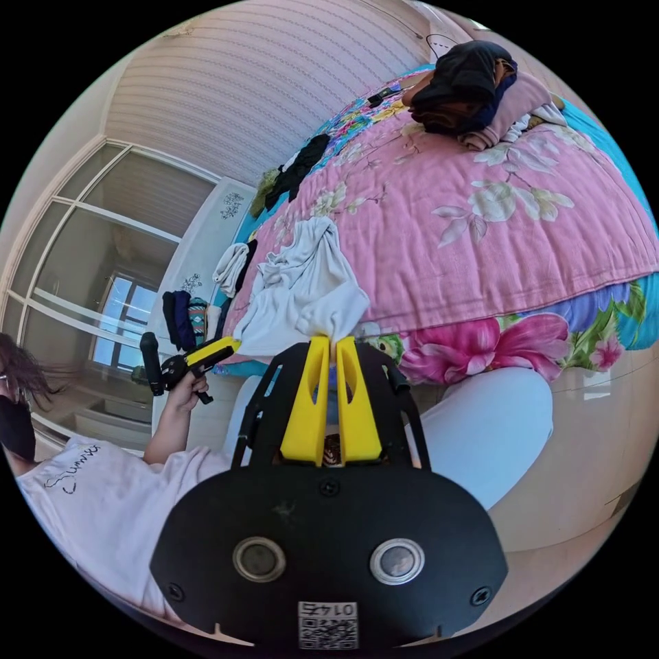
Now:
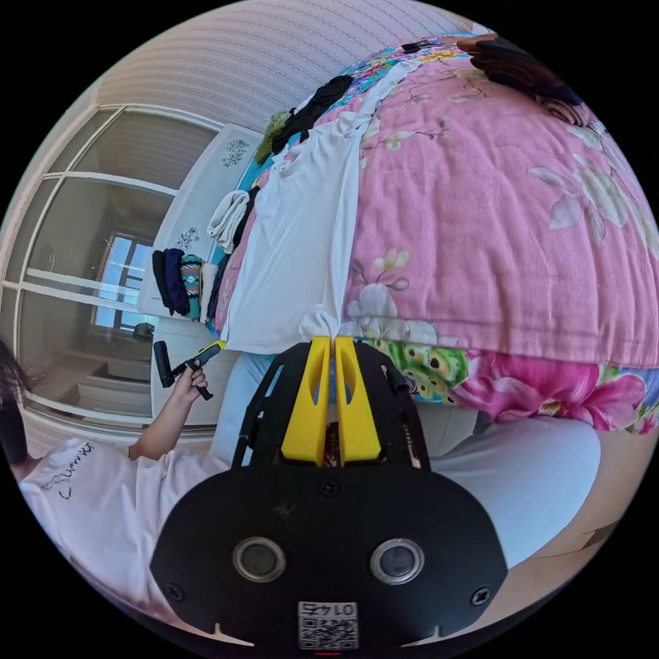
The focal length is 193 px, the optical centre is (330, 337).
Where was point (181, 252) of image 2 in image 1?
[188, 295]
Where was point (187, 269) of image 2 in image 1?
[194, 310]
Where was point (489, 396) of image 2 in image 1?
[423, 360]
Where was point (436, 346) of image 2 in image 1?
[380, 335]
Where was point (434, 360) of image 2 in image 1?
[381, 345]
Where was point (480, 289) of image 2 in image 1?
[398, 295]
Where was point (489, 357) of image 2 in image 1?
[413, 334]
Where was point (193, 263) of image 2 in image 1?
[199, 305]
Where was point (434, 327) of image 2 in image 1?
[378, 323]
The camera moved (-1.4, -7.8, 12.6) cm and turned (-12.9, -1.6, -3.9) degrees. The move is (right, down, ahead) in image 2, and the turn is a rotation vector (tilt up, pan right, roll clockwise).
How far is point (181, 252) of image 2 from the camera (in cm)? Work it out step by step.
Same point in image 1: (188, 295)
Lens distortion: too large to triangulate
Depth ~ 79.5 cm
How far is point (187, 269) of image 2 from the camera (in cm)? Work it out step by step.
Same point in image 1: (194, 310)
Lens distortion: too large to triangulate
Depth ~ 81.7 cm
